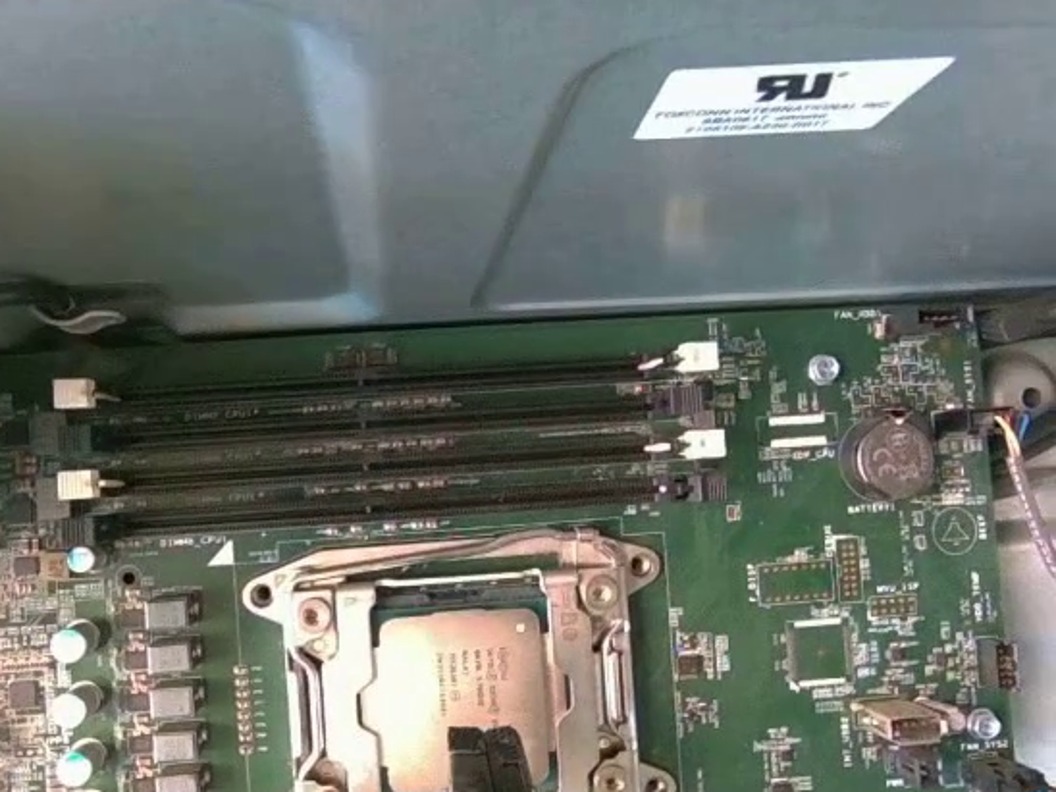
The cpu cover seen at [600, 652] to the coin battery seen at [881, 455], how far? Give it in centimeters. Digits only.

8.7

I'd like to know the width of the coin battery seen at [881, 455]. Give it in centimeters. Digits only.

2.4

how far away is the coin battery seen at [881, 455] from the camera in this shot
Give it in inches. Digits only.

7.5

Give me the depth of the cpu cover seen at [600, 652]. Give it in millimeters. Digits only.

185

